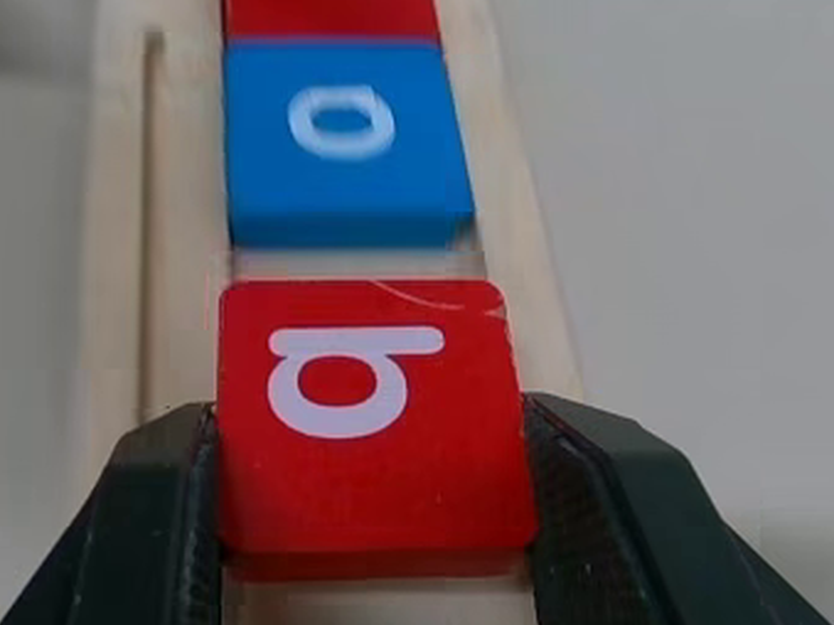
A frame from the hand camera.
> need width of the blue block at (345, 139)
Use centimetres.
3.1 centimetres, roughly.
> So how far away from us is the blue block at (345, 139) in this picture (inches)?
Estimated at 5.0 inches.
